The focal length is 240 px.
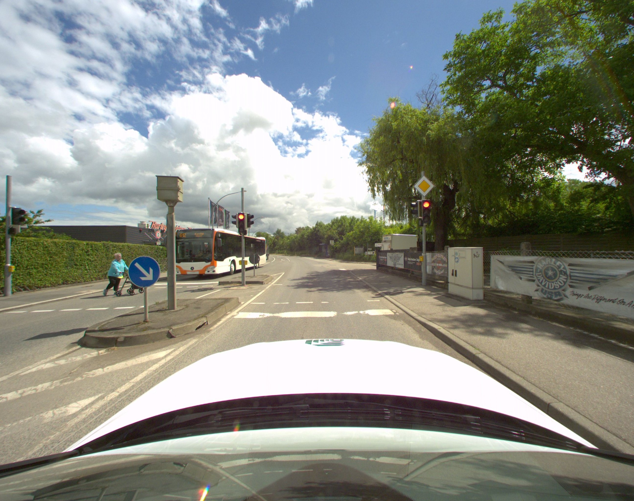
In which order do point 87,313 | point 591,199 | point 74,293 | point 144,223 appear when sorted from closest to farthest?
point 87,313 < point 74,293 < point 591,199 < point 144,223

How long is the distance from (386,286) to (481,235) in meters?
14.3

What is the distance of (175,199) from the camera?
5461 millimetres

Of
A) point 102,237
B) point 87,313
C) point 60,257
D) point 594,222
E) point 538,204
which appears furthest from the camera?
point 102,237

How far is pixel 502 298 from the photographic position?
18.2ft

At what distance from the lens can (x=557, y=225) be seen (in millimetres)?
13487

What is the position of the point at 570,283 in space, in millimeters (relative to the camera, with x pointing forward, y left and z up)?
(4067, -4263, -582)

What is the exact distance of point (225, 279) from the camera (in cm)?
1314

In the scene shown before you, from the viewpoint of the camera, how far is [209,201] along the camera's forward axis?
94.5ft

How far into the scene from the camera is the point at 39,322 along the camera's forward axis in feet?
17.8

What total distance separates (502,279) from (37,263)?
16109 mm

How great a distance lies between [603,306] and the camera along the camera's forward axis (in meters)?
3.60

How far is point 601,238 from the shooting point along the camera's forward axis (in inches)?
465

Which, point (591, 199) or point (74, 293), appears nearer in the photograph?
point (74, 293)

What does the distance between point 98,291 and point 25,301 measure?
2.09m

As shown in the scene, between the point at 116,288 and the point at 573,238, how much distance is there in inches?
856

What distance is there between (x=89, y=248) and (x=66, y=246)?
3.68 feet

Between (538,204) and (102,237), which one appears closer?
(538,204)

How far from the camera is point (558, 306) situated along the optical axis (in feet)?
16.6

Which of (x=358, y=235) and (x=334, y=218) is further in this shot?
(x=334, y=218)

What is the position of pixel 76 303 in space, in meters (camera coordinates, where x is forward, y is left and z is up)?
(7.65, 7.90, -1.72)

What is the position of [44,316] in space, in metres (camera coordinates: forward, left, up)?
(6.00, 7.00, -1.67)

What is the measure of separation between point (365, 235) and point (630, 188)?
88.5 ft
